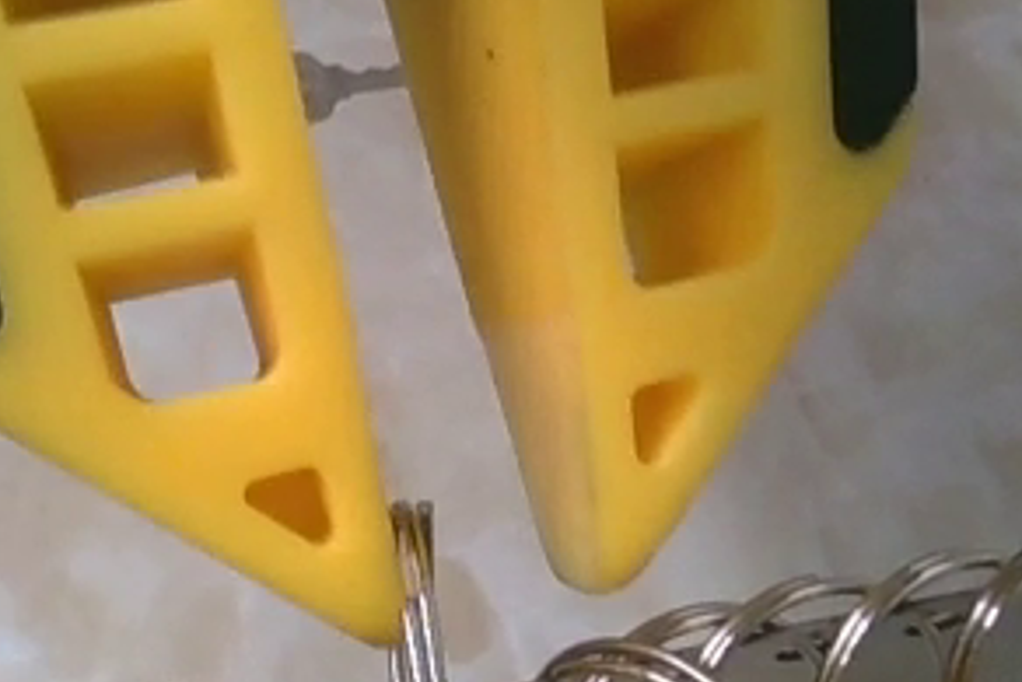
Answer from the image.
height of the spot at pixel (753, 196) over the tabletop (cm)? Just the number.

24.2

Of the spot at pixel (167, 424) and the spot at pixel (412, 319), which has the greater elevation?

spot at pixel (167, 424)

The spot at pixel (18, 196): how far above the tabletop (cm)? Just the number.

24.8

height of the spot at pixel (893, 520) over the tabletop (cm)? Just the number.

0.0

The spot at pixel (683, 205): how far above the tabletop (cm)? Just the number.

23.4

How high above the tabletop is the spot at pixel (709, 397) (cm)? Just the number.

23.4

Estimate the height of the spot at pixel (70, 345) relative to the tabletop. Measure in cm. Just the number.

24.2

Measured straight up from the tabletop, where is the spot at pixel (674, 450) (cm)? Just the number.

23.1

